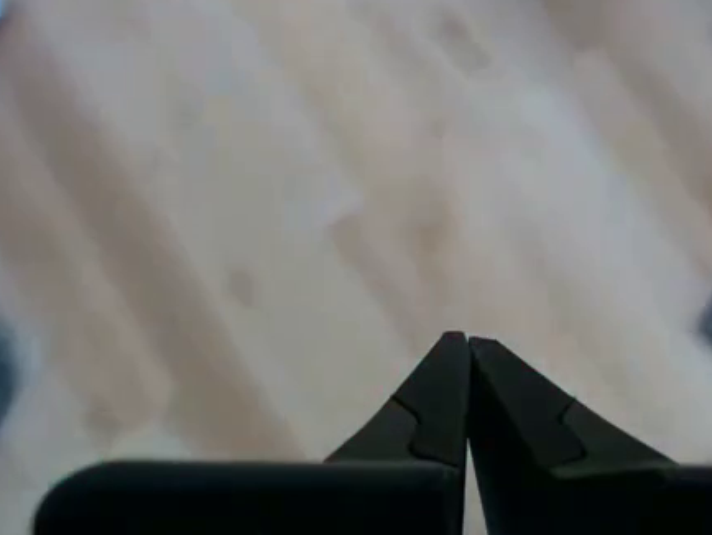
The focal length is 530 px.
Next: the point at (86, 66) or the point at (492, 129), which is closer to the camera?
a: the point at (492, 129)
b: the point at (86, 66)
a
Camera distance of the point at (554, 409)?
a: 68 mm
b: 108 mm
a
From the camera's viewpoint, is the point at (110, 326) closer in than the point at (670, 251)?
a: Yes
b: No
b
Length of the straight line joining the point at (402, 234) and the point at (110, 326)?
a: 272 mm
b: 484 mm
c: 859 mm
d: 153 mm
d
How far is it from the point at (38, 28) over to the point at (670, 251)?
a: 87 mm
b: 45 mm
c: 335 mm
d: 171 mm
c
